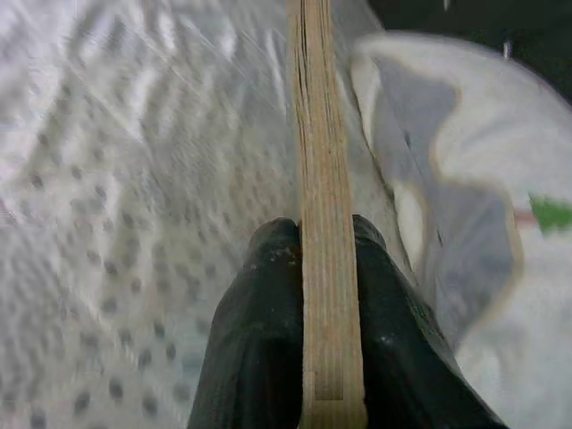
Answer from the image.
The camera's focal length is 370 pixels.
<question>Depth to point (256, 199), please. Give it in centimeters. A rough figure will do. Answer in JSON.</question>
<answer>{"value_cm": 31}</answer>
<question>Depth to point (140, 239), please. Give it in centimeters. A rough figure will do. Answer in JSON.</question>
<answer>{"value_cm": 23}</answer>
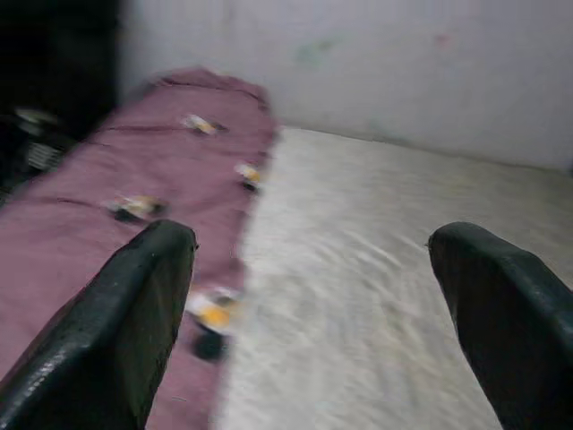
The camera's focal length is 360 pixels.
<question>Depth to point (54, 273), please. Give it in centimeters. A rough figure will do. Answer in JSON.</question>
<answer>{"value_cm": 57}</answer>
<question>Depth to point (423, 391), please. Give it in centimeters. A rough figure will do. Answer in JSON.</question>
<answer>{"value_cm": 52}</answer>
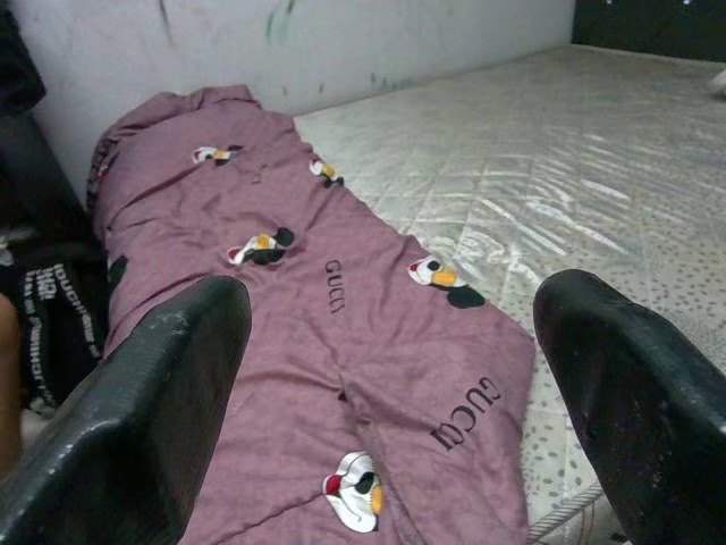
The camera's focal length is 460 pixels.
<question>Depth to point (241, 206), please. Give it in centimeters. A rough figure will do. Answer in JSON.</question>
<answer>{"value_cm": 94}</answer>
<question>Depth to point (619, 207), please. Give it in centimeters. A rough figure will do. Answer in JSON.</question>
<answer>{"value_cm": 82}</answer>
